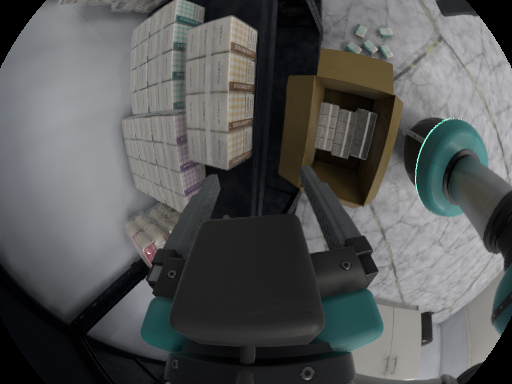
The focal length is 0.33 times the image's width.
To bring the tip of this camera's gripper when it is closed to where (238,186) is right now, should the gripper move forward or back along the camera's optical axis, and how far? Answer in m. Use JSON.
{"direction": "forward", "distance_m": 0.158}

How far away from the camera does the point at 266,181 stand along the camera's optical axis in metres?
1.001

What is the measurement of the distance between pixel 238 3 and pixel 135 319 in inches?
41.70

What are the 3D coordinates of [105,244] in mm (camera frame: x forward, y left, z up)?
(360, 456, -159)

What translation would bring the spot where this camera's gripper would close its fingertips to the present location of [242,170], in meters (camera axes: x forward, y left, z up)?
(0.136, 0.027, 0.024)

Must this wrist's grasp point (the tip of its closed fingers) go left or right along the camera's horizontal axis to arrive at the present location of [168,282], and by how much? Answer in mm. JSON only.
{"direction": "left", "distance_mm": 37}

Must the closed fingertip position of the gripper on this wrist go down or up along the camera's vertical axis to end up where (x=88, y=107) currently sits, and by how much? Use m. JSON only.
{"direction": "up", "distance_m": 0.185}

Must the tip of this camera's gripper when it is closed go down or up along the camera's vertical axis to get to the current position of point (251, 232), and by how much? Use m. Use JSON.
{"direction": "down", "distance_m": 0.025}

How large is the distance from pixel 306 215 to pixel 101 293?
1136 mm

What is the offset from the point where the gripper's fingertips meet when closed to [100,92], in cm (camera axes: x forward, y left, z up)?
(7.3, 38.0, 22.7)

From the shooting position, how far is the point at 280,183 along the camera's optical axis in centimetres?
96.4

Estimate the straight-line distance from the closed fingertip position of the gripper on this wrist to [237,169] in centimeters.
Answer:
14.8

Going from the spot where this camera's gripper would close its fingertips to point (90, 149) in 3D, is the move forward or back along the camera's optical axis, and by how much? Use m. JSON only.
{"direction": "forward", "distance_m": 0.104}

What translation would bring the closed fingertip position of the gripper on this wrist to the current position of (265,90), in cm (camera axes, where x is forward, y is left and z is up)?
(7.9, -1.2, 15.2)

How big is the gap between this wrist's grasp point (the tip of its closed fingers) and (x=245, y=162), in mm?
133

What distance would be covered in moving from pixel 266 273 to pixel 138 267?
0.639m

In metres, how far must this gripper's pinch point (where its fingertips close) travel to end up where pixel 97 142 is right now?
0.431

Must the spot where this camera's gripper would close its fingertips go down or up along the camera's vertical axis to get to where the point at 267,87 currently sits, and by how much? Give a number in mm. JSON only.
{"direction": "up", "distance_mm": 157}

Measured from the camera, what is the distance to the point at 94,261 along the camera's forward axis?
1.055 feet

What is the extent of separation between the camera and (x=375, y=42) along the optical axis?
44.0 centimetres
